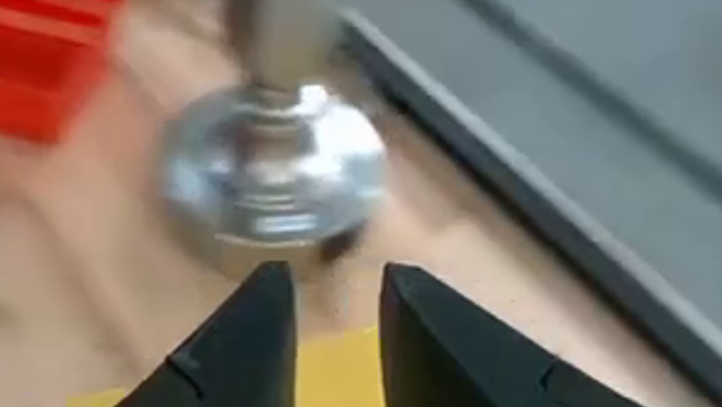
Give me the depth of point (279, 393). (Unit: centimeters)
7.4
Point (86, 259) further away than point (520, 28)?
nope
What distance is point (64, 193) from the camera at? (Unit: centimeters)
45.6
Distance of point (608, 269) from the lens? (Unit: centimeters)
46.2
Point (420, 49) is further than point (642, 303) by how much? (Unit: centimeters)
153.4
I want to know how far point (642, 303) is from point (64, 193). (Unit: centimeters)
33.2
